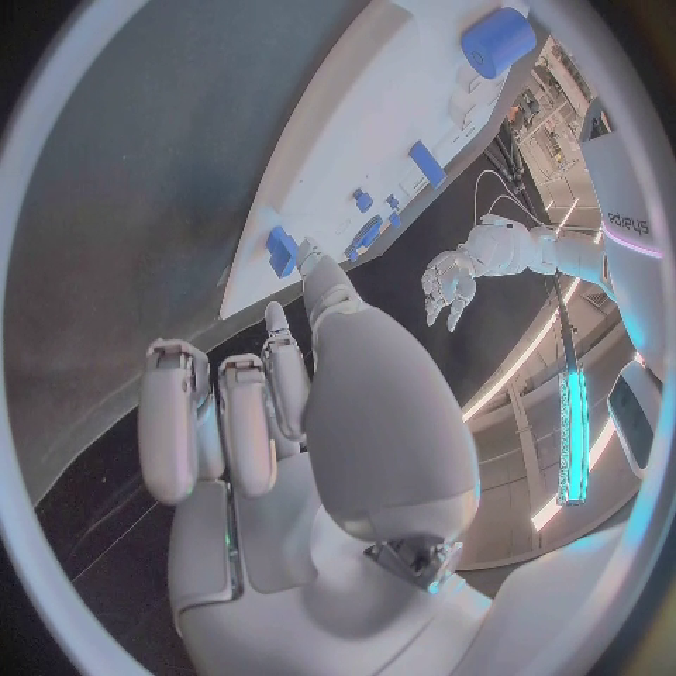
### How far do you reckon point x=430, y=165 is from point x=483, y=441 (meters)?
3.305 m

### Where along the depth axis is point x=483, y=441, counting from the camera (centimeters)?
217.5 cm

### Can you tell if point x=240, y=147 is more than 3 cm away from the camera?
yes

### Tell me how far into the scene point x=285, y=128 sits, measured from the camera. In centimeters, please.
7.0 cm

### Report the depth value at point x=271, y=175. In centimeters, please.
8.5 cm

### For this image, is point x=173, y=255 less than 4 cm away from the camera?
no

